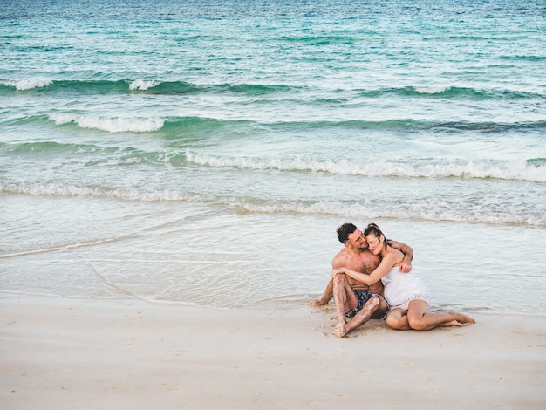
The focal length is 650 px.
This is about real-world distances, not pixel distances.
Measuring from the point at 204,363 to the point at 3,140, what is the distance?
11.9 meters

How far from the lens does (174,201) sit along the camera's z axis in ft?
34.2

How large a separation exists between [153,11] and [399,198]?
155 feet

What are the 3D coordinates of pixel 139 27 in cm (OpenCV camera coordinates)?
(-820, -1087, 3962)

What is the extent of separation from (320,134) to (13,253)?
26.9 feet

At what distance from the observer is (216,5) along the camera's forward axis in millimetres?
58625

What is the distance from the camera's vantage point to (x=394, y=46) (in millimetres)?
27250

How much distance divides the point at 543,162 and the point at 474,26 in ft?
78.7

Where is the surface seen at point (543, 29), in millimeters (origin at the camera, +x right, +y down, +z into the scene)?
(13352, -8665, 31891)

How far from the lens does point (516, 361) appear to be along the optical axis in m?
5.15

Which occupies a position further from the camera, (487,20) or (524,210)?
(487,20)

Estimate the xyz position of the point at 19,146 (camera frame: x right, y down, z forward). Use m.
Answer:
(-5.67, -1.30, 14.48)

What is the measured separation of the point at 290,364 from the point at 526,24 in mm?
33704

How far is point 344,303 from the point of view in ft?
20.0

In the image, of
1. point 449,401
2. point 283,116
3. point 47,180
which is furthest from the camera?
point 283,116

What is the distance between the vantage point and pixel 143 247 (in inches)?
324

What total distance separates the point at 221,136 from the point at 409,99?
6.21m

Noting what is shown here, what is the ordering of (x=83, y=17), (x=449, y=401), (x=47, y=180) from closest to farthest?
(x=449, y=401) < (x=47, y=180) < (x=83, y=17)

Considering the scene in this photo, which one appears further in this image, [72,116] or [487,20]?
[487,20]

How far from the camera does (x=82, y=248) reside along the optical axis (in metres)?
8.26

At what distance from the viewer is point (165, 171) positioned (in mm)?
12297

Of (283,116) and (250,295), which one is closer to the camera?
(250,295)

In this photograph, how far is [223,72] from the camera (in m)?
22.8
